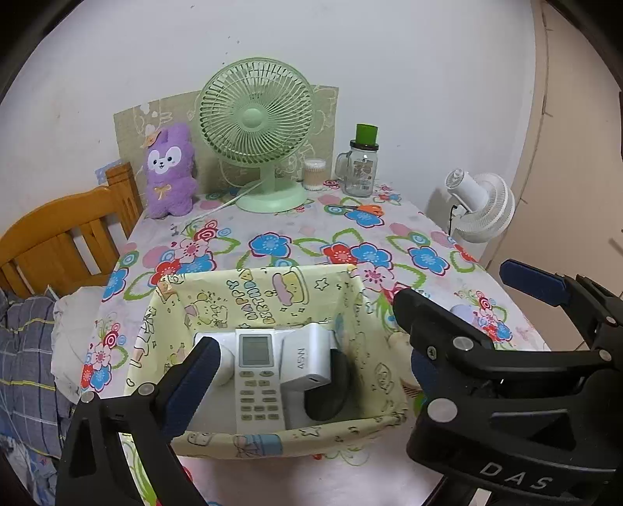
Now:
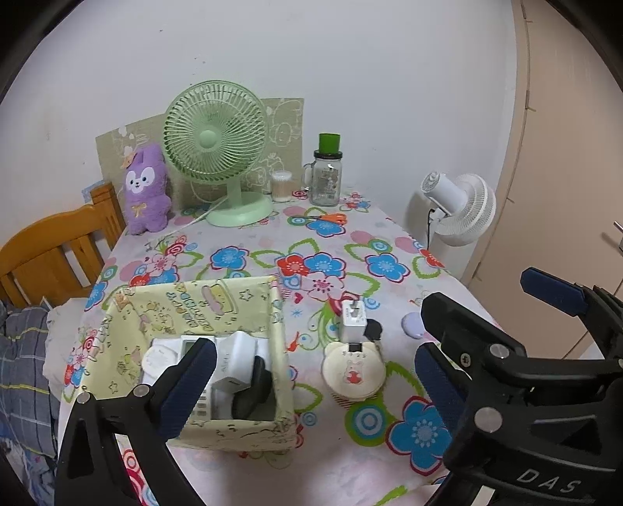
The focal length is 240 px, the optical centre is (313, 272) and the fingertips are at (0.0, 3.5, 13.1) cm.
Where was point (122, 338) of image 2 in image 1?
[167, 334]
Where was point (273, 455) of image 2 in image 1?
[350, 453]
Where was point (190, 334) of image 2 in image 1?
[245, 328]
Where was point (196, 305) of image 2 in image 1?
[260, 295]
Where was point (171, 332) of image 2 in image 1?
[222, 326]
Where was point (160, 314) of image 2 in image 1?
[213, 305]
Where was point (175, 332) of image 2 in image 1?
[227, 326]
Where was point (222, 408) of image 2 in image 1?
[293, 409]
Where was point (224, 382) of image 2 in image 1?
[302, 379]
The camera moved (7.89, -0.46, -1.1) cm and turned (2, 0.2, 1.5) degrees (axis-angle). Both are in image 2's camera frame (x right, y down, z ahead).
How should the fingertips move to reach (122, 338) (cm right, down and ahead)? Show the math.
Same point in image 1: (167, 334)
Lens distortion: too large to triangulate
Depth ≈ 20.2 cm
Right of the camera ≈ -21.8 cm
Down from the camera ≈ 7.5 cm
Offset = (right, down, depth) − fingertips = (-21.8, 7.5, 20.2) − (0.0, 3.5, 13.1) = (-21.8, 4.0, 7.1) cm
Between the fingers? no
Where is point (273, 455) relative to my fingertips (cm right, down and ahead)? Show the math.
Same point in image 1: (350, 453)
Lens distortion: too large to triangulate
Depth ≈ 18.5 cm
Right of the camera ≈ -4.0 cm
Down from the camera ≈ 18.3 cm
Offset = (right, down, depth) − fingertips = (-4.0, 18.3, 18.5) − (0.0, 3.5, 13.1) = (-4.0, 14.8, 5.4) cm
Between the fingers? no
